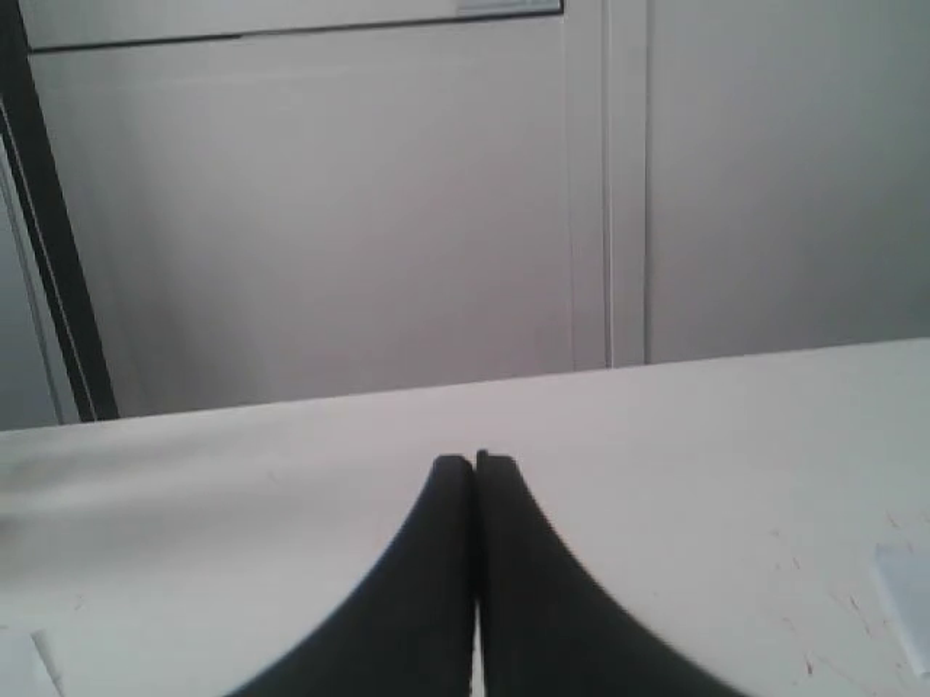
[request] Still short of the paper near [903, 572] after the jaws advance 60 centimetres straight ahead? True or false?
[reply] false
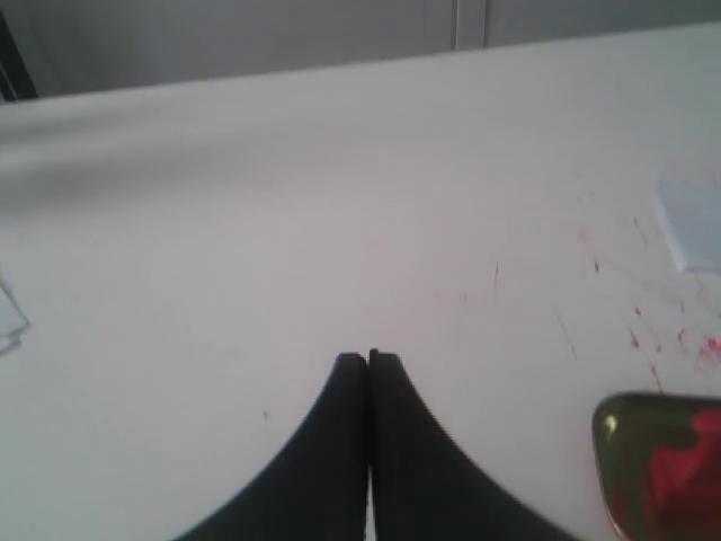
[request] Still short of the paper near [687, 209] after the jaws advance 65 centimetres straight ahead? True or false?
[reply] false
